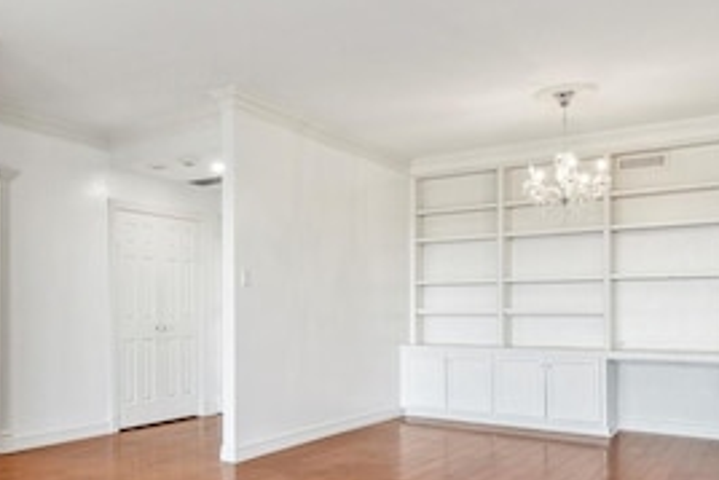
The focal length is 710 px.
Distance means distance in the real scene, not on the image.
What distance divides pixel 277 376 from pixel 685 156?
13.7 feet

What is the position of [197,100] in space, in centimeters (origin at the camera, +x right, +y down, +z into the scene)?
(-127, -106, 540)

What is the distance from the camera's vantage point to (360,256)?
7100 millimetres

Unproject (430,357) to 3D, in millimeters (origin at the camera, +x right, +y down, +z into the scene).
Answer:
(632, 1232, 7584)

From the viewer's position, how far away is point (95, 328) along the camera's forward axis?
5.92 metres

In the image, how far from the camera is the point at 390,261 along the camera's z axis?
25.3 feet

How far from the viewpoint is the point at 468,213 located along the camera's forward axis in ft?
26.2

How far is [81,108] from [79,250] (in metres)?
1.26

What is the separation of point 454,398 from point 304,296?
222 cm

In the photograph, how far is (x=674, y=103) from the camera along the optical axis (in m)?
6.45

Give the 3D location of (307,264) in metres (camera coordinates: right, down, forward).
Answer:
(-0.50, 0.22, 6.15)

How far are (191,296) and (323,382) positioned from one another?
187cm

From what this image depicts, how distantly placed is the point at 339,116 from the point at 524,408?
10.7 ft

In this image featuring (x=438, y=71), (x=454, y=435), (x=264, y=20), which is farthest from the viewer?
(x=454, y=435)

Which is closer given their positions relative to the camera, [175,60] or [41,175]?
[175,60]

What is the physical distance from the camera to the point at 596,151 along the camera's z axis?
292 inches

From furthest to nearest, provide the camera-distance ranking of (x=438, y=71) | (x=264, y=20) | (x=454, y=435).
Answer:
(x=454, y=435)
(x=438, y=71)
(x=264, y=20)

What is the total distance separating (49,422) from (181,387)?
70.1 inches

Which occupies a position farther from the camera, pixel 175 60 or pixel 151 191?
pixel 151 191

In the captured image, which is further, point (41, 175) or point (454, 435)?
point (454, 435)

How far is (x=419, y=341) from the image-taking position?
8.07m

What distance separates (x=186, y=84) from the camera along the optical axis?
5008 millimetres

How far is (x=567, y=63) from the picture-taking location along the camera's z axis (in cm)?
522
